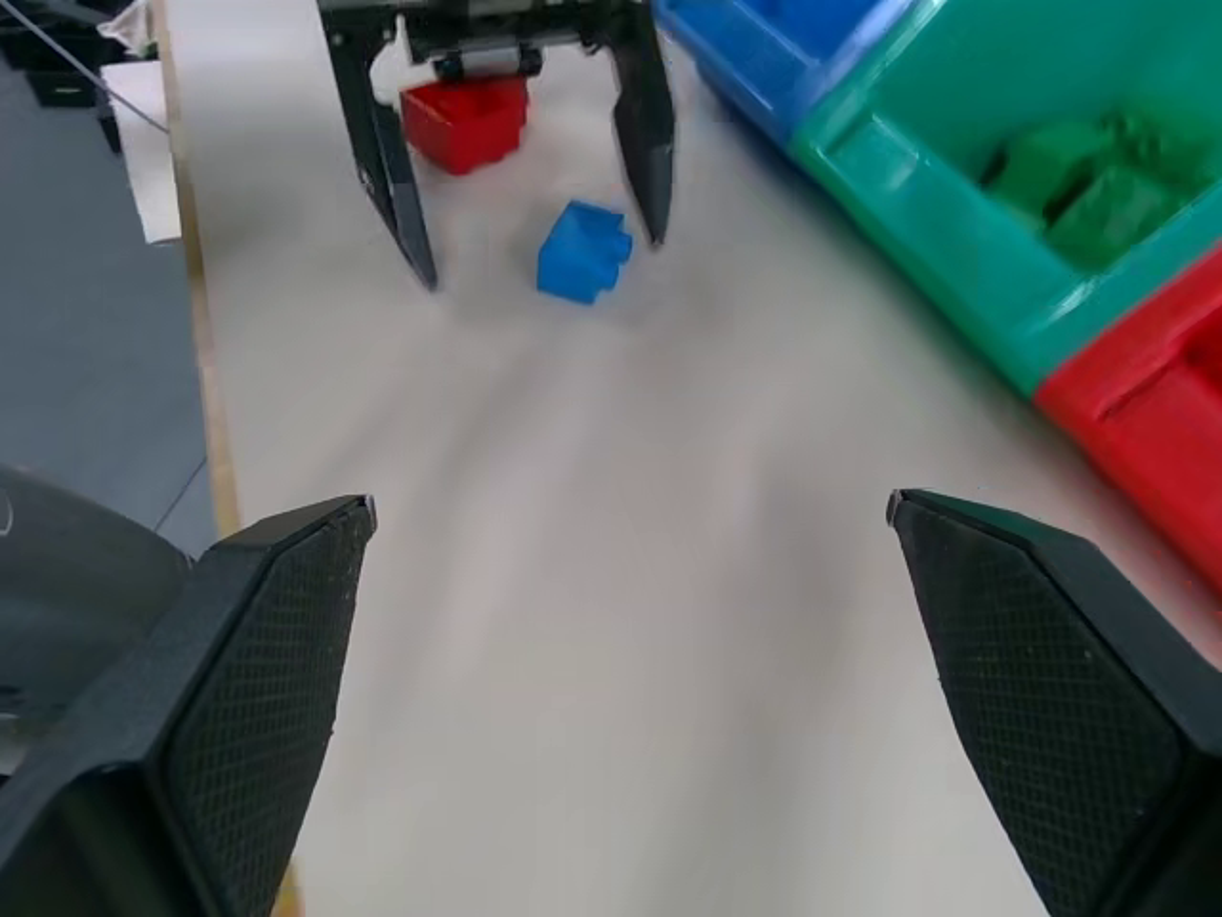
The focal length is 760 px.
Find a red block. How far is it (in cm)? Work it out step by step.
Location: (464, 125)
Edge pixels: (463, 82), (469, 170)
Apparent span = √((469 - 463)² + (170 - 82)²) = 88 px
Real span ≈ 3.0 cm
Distance = focal length · real span / apparent span = 760 · 3.0 / 88 = 25.9 cm
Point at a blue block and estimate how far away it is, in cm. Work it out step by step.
Location: (583, 253)
Edge pixels: (569, 298), (599, 209)
Apparent span = √((599 - 569)² + (298 - 209)²) = 94 px
Real span ≈ 3.0 cm
Distance = focal length · real span / apparent span = 760 · 3.0 / 94 = 24.3 cm
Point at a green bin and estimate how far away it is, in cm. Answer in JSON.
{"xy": [902, 142], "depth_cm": 23.3}
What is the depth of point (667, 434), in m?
0.210
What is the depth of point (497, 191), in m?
0.279
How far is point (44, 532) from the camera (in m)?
0.328
